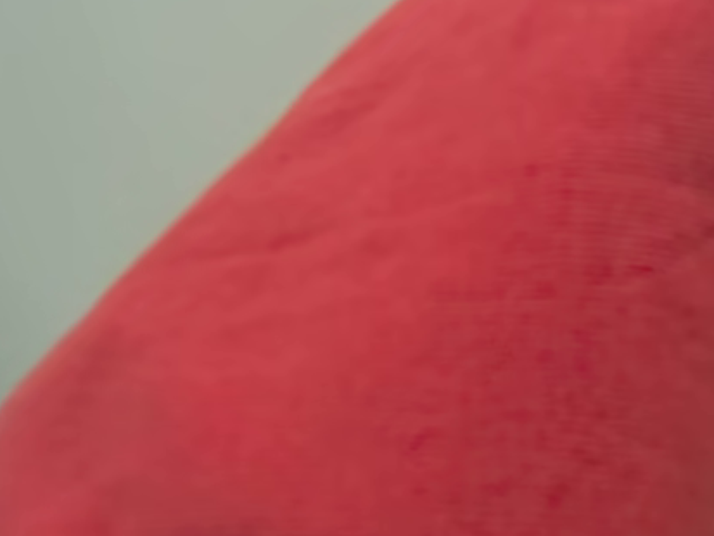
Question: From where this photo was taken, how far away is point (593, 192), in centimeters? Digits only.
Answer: 6.7

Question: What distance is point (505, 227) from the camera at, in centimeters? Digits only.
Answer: 6.8

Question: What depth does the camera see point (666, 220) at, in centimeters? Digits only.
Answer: 6.7

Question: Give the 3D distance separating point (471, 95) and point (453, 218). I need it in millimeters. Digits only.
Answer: 13

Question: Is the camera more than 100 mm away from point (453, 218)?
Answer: nope

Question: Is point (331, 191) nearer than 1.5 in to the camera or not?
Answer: nope

